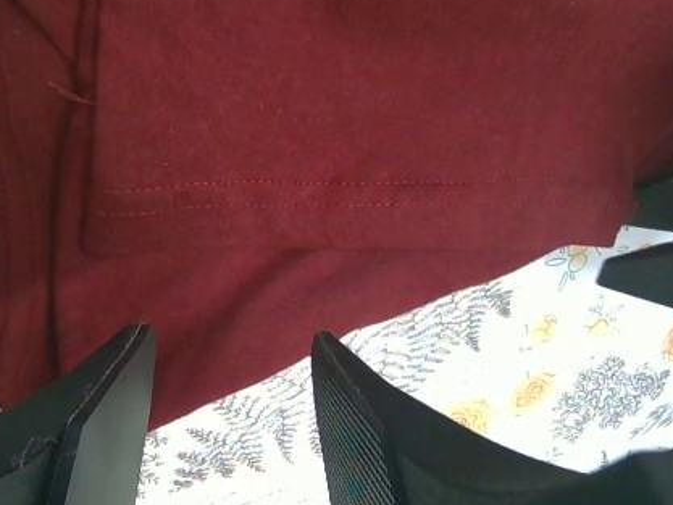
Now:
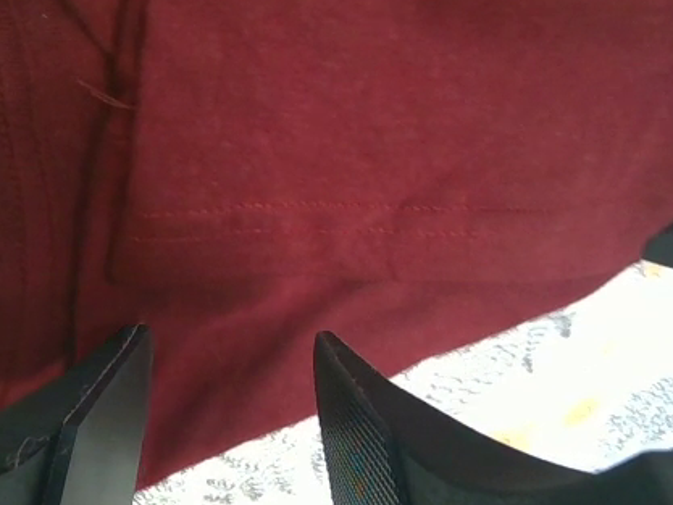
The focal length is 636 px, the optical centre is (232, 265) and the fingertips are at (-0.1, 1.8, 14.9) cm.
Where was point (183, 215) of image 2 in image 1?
[141, 192]
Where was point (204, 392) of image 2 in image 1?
[169, 357]
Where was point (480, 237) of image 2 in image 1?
[405, 209]
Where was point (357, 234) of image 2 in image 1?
[294, 208]
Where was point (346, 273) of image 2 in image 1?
[288, 243]
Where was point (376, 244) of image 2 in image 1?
[312, 216]
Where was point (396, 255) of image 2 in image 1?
[330, 226]
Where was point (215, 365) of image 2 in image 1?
[178, 331]
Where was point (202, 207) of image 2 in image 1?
[156, 185]
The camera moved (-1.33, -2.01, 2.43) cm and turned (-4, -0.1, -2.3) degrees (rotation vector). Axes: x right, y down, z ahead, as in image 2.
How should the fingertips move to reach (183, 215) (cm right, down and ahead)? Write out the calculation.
Same point in image 1: (141, 192)
Lens distortion: small
Without the rotation = (141, 192) rotated by (4, 0.1, 2.3) degrees = (145, 143)
Parallax in y = 143 - 215 = -72 px
Pixels from centre = 143 - 265 = -122 px
Depth = (focal length * move down - pixels from centre * move ahead) / parallax = (636 * (-2.01) - (-122) * 2.43) / (-72) = (-1278.36 - (-296.46)) / (-72) = -981.9 / (-72) = 13.6 cm
Right of the camera = (x - centre x) * depth / focal length = (183 - 232) * 13.6 / 636 = -1.0 cm
Down from the camera = (y - centre y) * depth / focal length = (215 - 265) * 13.6 / 636 = -1.1 cm
Offset = (right, down, depth) - fingertips = (-1.0, -1.1, 13.6) - (-0.1, 1.8, 14.9) = (-0.9, -2.9, -1.3) cm
Is that point where the fingertips would close? no
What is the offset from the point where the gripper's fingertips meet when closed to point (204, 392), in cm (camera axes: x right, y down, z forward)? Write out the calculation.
Same point in image 1: (169, 357)
Lens distortion: small
Without the rotation = (169, 357) rotated by (4, 0.1, 2.3) degrees = (168, 309)
Parallax in y = 309 - 392 = -83 px
Pixels from centre = 309 - 265 = 44 px
Depth = (focal length * move down - pixels from centre * move ahead) / parallax = (636 * (-2.01) - 44 * 2.43) / (-83) = (-1278.36 - 106.92) / (-83) = -1385.28 / (-83) = 16.7 cm
Right of the camera = (x - centre x) * depth / focal length = (204 - 232) * 16.7 / 636 = -0.7 cm
Down from the camera = (y - centre y) * depth / focal length = (392 - 265) * 16.7 / 636 = 3.3 cm
Offset = (right, down, depth) - fingertips = (-0.7, 3.3, 16.7) - (-0.1, 1.8, 14.9) = (-0.6, 1.5, 1.8) cm
Is that point where the fingertips would close? no
